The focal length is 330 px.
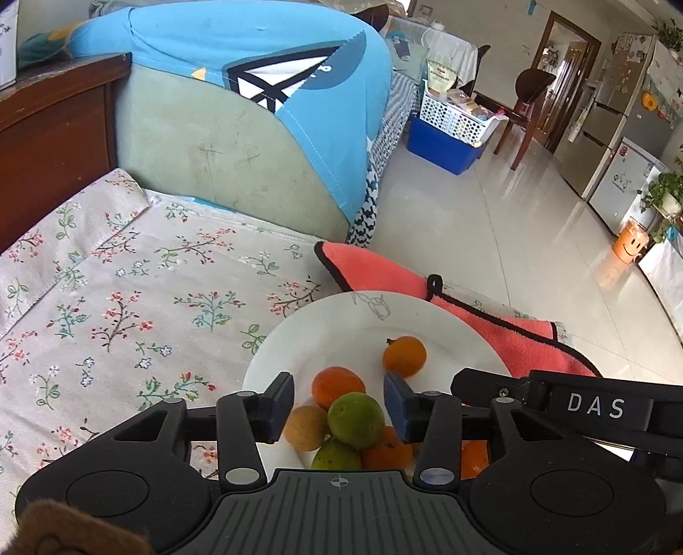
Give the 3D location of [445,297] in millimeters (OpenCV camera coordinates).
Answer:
(89, 16, 276)

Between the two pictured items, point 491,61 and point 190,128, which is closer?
point 190,128

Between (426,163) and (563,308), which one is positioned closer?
(563,308)

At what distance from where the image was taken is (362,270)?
0.290 m

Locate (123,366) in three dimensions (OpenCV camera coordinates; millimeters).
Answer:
(-153, 60, 190)

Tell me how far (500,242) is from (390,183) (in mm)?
488

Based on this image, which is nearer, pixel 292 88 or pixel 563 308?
pixel 292 88

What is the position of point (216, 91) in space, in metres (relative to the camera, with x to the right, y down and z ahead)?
(-0.122, -0.187, 0.277)

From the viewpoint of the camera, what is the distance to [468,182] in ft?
5.121

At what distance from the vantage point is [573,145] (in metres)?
2.522

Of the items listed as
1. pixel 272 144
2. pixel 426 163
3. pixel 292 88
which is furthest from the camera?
pixel 426 163

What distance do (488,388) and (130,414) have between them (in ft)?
0.677

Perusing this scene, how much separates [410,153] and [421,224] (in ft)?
2.331

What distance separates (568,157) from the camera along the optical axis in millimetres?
2599

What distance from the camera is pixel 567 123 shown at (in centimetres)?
320.1

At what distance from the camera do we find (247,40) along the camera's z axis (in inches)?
9.53

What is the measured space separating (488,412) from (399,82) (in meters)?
1.514

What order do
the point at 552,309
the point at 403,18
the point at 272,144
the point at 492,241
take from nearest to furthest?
the point at 272,144 < the point at 552,309 < the point at 492,241 < the point at 403,18

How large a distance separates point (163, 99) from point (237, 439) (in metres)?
0.362

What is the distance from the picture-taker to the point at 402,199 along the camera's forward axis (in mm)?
1203

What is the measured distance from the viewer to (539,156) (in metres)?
2.989

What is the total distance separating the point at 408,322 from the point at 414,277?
5.7 cm

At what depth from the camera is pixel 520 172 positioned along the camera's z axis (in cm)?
213.5
